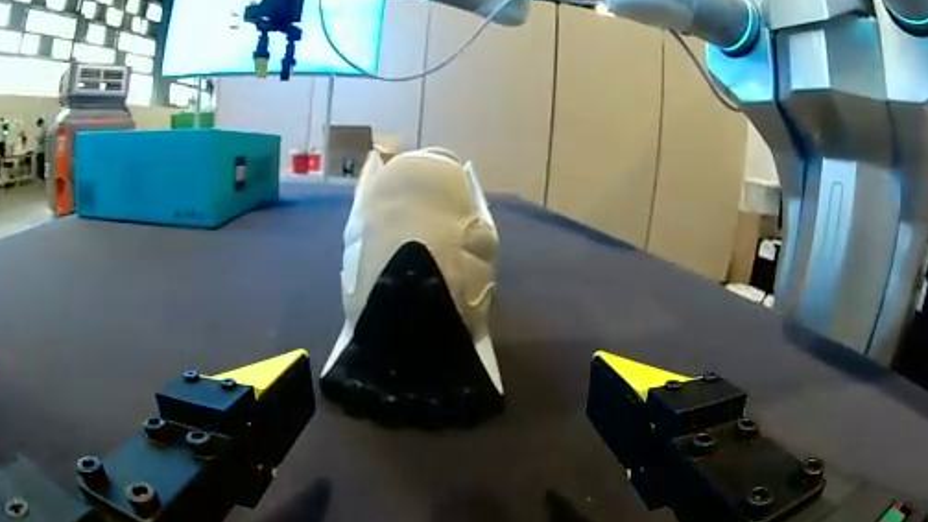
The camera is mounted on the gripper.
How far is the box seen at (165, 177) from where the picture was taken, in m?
About 0.448 m

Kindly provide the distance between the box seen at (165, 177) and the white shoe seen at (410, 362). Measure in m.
About 0.502 m

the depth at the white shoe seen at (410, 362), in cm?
About 16.3 cm

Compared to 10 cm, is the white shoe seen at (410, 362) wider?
No

